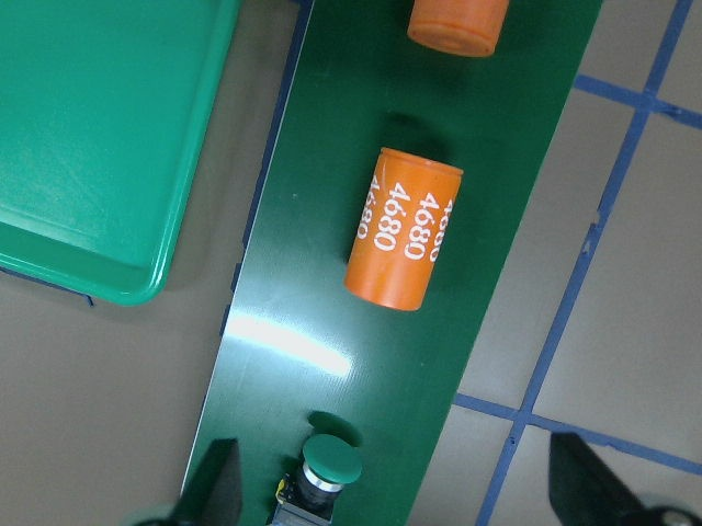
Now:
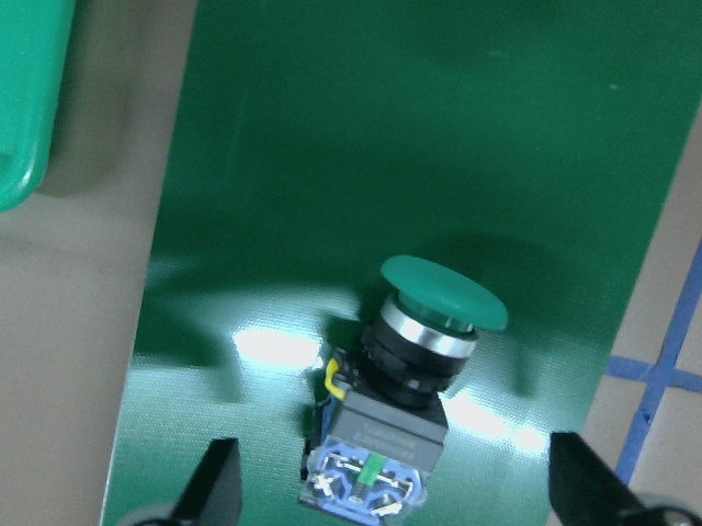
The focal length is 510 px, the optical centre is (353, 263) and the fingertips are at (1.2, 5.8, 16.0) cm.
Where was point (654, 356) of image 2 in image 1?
[518, 404]
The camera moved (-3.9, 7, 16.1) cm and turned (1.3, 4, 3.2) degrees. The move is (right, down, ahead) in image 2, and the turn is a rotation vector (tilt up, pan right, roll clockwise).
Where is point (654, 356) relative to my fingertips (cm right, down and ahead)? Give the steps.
Match in image 1: (518, 404)
Lens distortion: small
Corrected for the turn = (518, 404) rotated by (-1.3, -4, -3.2) degrees = (488, 405)
Parallax in x = 488 - 654 = -166 px
Pixels from centre = 488 - 353 = 135 px
Depth = (focal length * move right - pixels from centre * move ahead) / parallax = (510 * (-3.9) - 135 * 16.1) / (-166) = (-1989 - 2173.5) / (-166) = -4162.5 / (-166) = 25.1 cm
Right of the camera = (x - centre x) * depth / focal length = (654 - 353) * 25.1 / 510 = 14.8 cm
Down from the camera = (y - centre y) * depth / focal length = (356 - 263) * 25.1 / 510 = 4.6 cm
From the fingertips = (right, down, depth) - fingertips = (14.8, 4.6, 25.1) - (1.2, 5.8, 16.0) = (13.6, -1.2, 9.1) cm
Between the fingers? no
